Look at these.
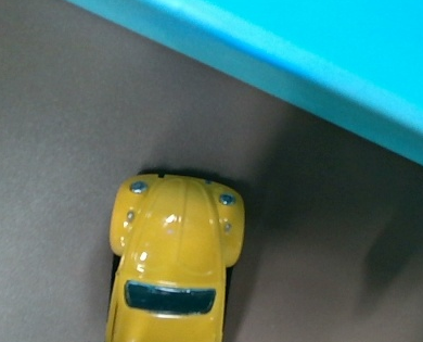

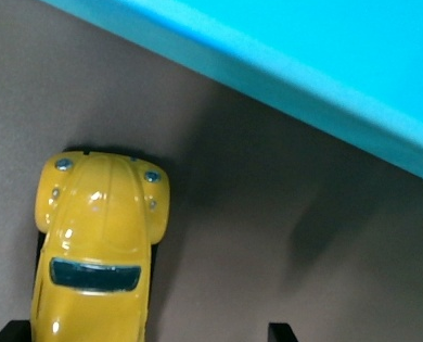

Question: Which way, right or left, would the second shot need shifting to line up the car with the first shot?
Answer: right

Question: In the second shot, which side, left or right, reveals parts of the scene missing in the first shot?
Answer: right

